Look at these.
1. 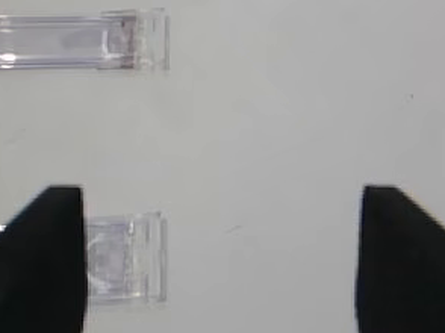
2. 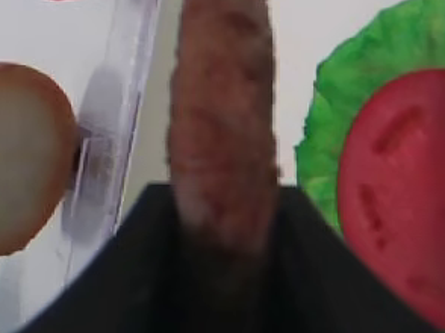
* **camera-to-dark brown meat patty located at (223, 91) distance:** 9.6 cm
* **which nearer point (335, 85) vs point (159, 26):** point (335, 85)
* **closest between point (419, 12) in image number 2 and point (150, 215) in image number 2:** point (150, 215) in image number 2
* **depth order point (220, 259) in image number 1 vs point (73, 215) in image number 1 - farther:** point (220, 259) in image number 1
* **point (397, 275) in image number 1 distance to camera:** 10.1 cm
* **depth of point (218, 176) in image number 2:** 9.4 cm
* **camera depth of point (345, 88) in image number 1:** 38.7 cm
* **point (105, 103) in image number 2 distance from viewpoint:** 36.3 cm
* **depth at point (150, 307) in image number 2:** 8.4 cm
